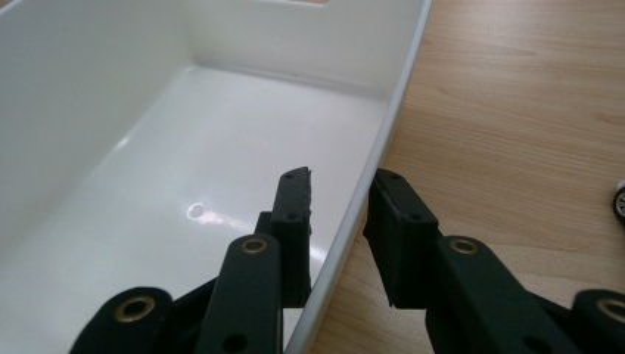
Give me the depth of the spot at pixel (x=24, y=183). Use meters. 0.184 meters.
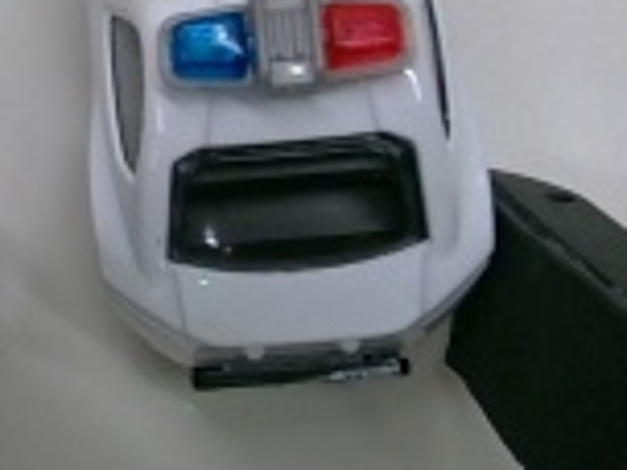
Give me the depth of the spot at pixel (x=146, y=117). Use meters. 0.080 meters.
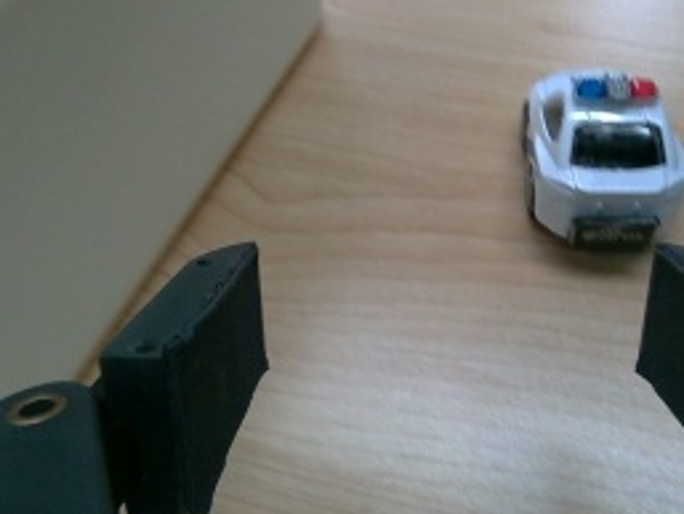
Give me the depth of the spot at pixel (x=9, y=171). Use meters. 0.115 meters.
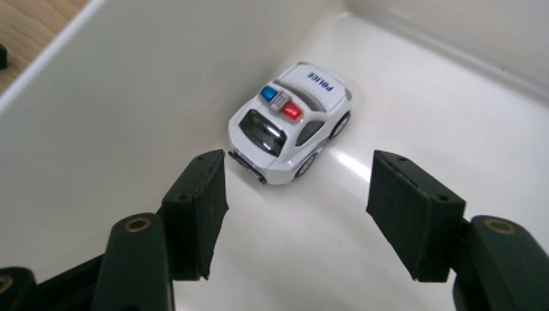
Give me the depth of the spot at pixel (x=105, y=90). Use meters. 0.090 meters.
